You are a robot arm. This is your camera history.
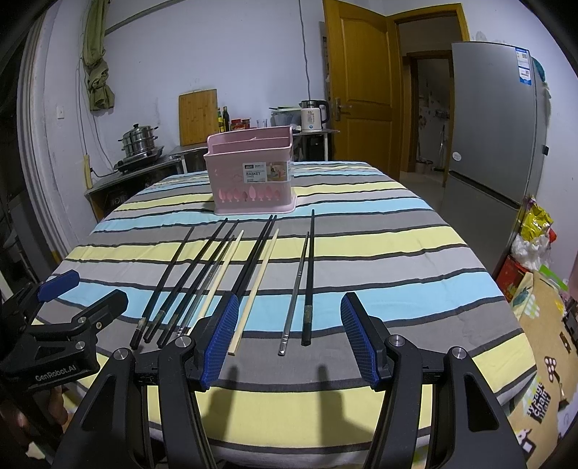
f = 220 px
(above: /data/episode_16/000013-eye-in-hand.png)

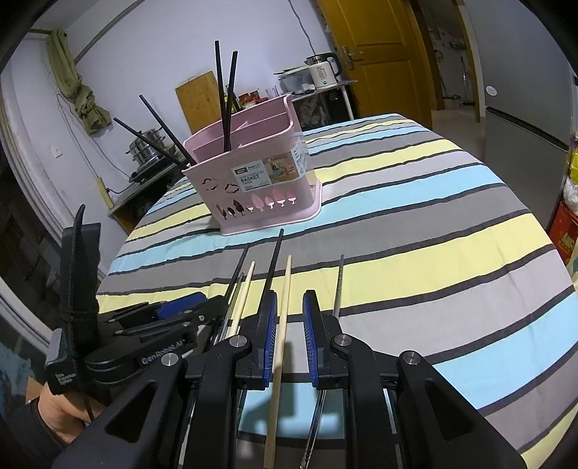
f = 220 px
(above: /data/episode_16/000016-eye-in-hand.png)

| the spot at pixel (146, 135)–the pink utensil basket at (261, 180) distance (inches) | 54.3 |
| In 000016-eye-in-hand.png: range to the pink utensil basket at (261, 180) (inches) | 9.5 |
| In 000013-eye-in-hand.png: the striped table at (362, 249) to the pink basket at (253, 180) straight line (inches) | 7.9 |
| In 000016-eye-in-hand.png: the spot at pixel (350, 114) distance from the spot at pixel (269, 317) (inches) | 60.1 |
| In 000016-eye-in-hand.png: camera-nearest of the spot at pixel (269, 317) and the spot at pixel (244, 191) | spot at pixel (269, 317) |
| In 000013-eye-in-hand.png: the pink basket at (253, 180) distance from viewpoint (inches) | 13.8 |
